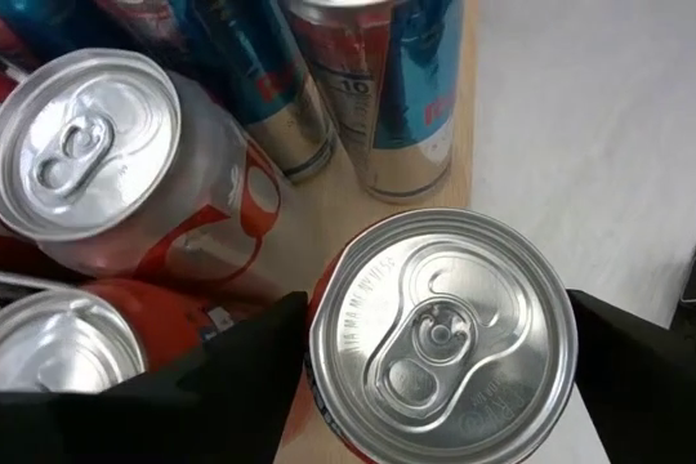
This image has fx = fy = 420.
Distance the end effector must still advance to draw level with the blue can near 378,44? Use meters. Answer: about 0.020 meters
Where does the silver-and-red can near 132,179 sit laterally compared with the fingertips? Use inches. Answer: left: 2.9 inches
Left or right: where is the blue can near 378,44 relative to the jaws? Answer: left
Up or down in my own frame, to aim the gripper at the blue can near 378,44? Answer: up
